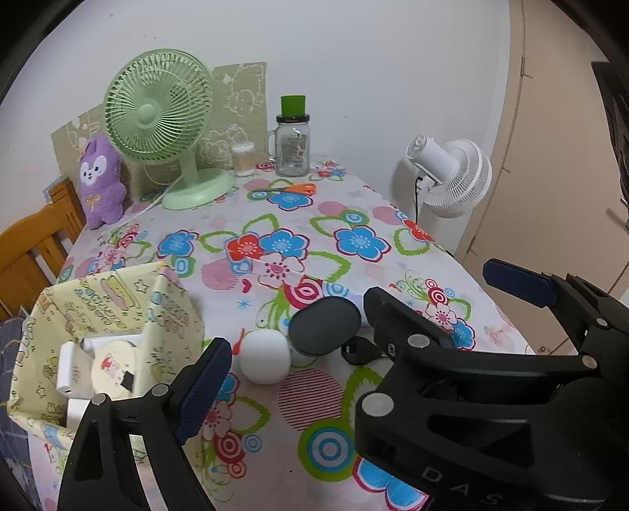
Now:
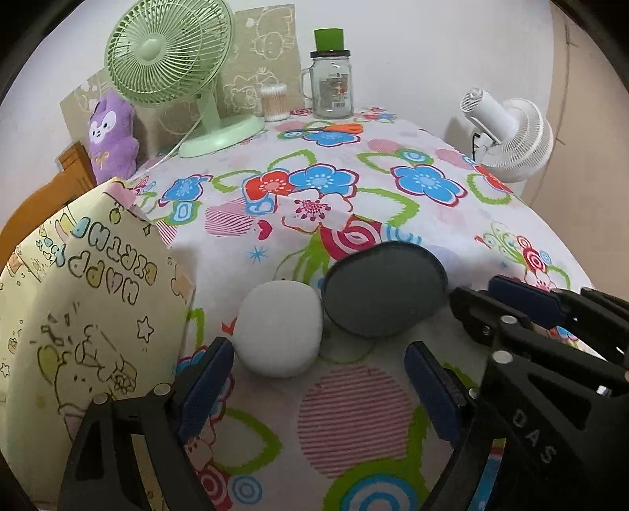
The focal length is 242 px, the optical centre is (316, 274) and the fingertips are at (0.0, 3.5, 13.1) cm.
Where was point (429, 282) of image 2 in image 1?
[351, 321]
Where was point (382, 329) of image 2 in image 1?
[323, 350]
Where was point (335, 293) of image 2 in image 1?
[296, 329]
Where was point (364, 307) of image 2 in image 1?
[310, 336]
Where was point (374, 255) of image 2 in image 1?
[318, 304]
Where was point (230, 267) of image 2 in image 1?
[226, 312]
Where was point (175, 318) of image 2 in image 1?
[198, 346]
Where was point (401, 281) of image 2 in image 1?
[331, 320]
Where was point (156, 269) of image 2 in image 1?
[188, 316]
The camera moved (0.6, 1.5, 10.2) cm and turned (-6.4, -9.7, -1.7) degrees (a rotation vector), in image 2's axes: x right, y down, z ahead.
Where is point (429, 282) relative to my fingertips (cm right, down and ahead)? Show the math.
Same point in image 1: (351, 321)
Lens distortion: too large to triangulate
Estimated depth ≈ 12.5 cm
Right of the camera ≈ 6.3 cm
Down from the camera ≈ 0.4 cm
From the fingertips = (right, down, depth) − fingertips = (6.3, 0.4, 12.5) − (0.0, 3.5, 13.1) = (6.3, -3.1, -0.6) cm
Would the fingertips close on that exact spot? no
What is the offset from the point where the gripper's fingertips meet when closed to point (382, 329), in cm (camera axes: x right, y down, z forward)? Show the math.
Same point in image 1: (323, 350)
Lens distortion: too large to triangulate
Estimated depth ≈ 11.5 cm
Right of the camera = (x − centre x) × depth / focal length = (382 − 316) × 11.5 / 242 = 3.1 cm
Down from the camera = (y − centre y) × depth / focal length = (329 − 274) × 11.5 / 242 = 2.6 cm
From the fingertips = (right, down, depth) − fingertips = (3.1, 2.6, 11.5) − (0.0, 3.5, 13.1) = (3.1, -0.9, -1.6) cm
Would the fingertips close on that exact spot? maybe
